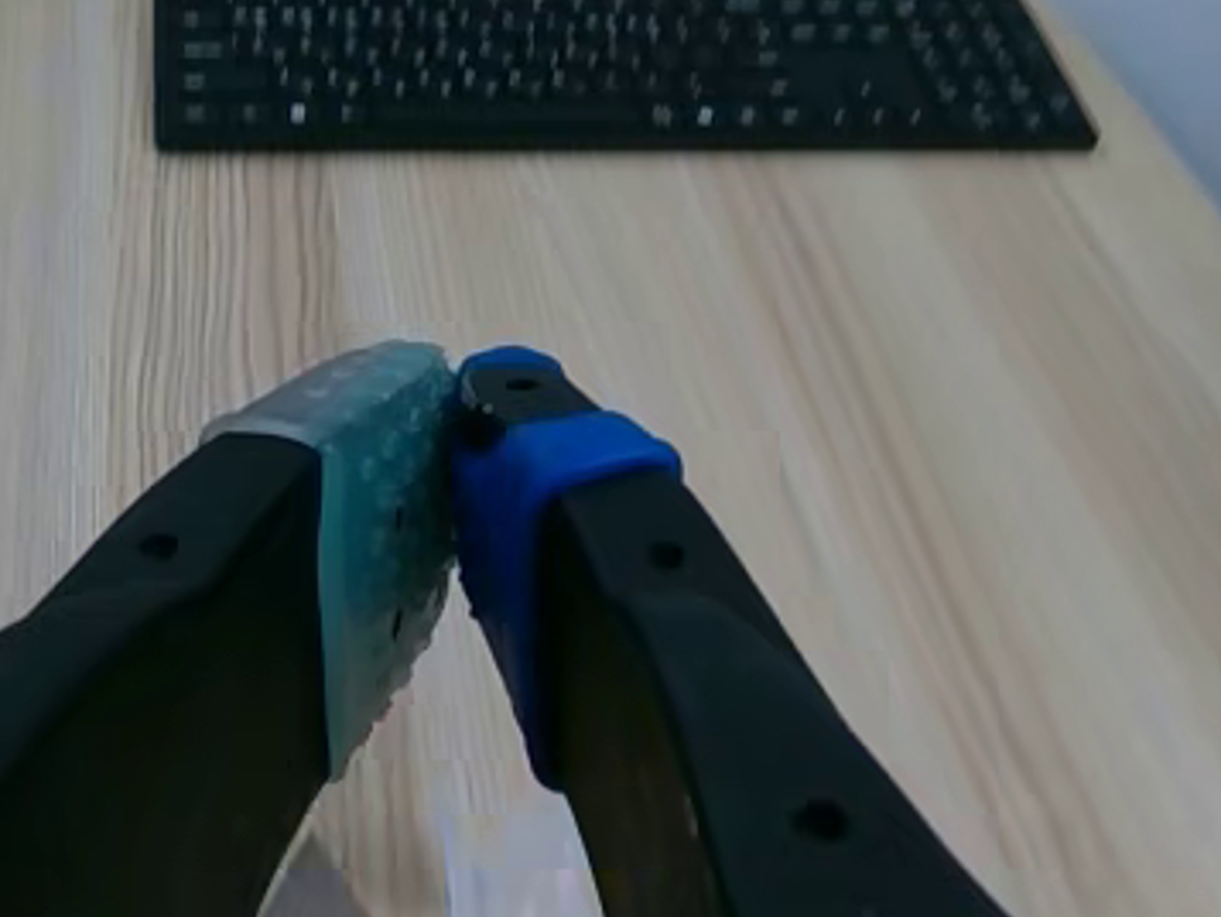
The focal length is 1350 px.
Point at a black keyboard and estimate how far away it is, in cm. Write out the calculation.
Location: (613, 59)
Opposite edges: (155, 54), (1055, 54)
Size in the image = 1055 - 155 = 900 px
Actual size ≈ 40.7 cm
Depth = focal length · actual size / size in the image = 1350 · 40.7 / 900 = 61.1 cm
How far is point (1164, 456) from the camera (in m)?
0.49
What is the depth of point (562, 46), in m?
0.58
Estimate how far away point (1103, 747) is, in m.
0.40
